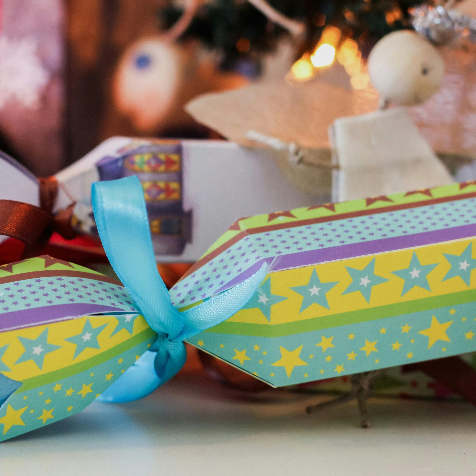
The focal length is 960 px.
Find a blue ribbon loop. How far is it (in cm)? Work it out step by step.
Position in the image: (151, 287)
Edge pixels: (117, 180), (179, 369)
Size in the image = √((179 - 117)² + (369 - 180)²) = 199 px
Actual size ≈ 5.9 cm
Distance from the camera = focal length · actual size / size in the image = 960 · 5.9 / 199 = 28.5 cm
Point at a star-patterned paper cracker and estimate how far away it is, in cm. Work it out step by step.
Position in the image: (55, 337)
Edge pixels: (51, 422), (56, 260)
Size in the image = √((56 - 51)² + (422 - 260)²) = 162 px
Actual size ≈ 4.6 cm
Distance from the camera = focal length · actual size / size in the image = 960 · 4.6 / 162 = 27.3 cm
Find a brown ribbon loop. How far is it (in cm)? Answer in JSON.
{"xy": [6, 224], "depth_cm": 30.4}
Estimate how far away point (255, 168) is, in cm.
35.7
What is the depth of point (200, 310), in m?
0.28
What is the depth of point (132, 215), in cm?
29.0
